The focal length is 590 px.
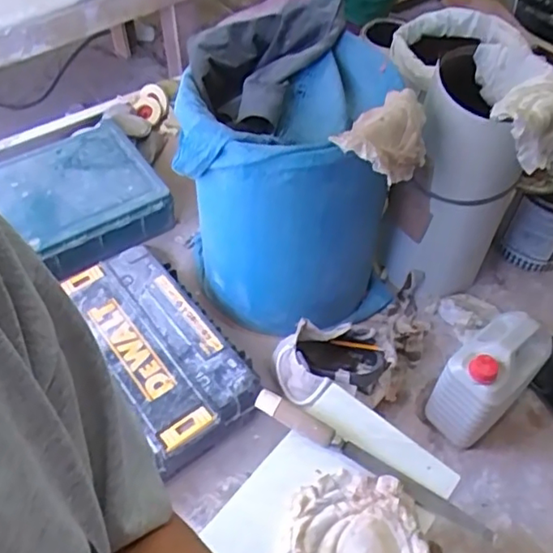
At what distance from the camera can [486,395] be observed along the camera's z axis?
94.2 centimetres

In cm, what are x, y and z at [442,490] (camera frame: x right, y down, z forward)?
(20.3, 26.2, 72.0)

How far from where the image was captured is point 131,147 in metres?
1.45

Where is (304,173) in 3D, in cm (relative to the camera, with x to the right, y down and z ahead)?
(4.2, -15.6, 88.4)

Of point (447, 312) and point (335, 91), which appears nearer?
point (335, 91)

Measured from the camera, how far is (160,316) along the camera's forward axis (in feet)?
3.70

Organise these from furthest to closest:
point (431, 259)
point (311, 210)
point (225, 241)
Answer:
point (431, 259) > point (225, 241) > point (311, 210)

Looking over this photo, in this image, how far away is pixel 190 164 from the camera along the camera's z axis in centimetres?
93.0

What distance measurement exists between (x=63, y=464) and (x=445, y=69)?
112.0 centimetres

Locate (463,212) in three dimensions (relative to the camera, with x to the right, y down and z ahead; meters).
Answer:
(0.350, -0.119, 1.092)

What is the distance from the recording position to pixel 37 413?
0.25 metres

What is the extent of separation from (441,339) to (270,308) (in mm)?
369

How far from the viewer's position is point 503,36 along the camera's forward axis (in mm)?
1355

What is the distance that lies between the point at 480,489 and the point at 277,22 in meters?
0.94

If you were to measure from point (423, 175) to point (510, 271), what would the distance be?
1.644 feet

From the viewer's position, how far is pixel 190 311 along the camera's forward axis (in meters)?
1.12

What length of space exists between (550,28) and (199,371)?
2147 mm

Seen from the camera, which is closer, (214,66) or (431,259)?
(214,66)

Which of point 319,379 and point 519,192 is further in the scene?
point 519,192

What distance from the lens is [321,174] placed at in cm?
90.0

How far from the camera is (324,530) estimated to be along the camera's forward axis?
662 millimetres

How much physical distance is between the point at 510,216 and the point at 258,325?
63.1 cm

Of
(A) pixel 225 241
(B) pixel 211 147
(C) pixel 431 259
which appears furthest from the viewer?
(C) pixel 431 259
